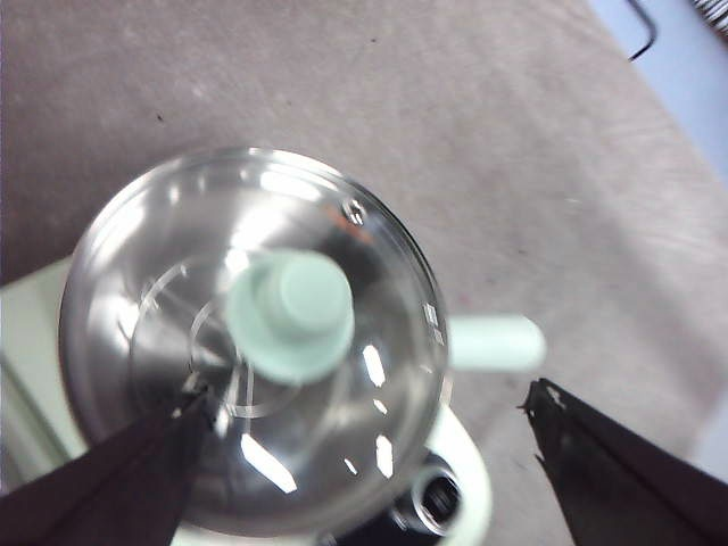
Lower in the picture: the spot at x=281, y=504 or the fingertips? The spot at x=281, y=504
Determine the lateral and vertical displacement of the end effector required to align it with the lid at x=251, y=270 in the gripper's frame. Left: 4.4 cm, up: 0.7 cm
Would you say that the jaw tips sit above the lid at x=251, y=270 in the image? No
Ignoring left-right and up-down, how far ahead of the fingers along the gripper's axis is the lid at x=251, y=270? Roughly 7.0 cm
